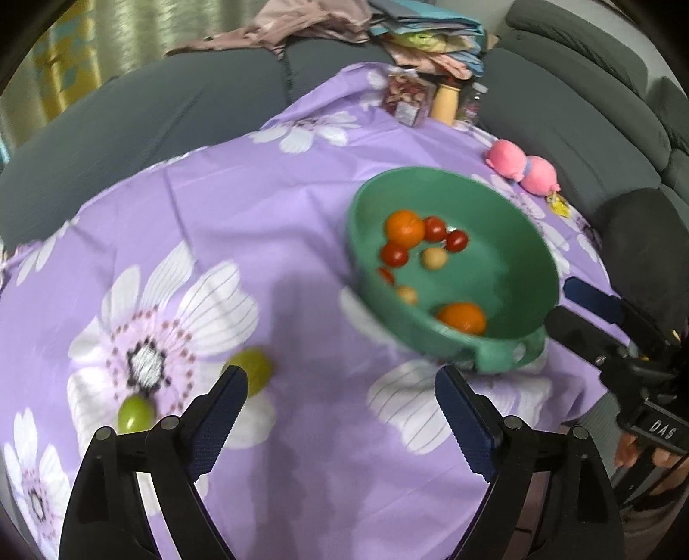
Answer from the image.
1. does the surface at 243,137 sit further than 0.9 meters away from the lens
no
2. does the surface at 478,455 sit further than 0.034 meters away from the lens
yes
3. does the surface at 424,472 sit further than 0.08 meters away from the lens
yes
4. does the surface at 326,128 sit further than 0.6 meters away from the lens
no
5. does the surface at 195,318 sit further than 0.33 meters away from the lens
no
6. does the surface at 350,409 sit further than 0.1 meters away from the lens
yes
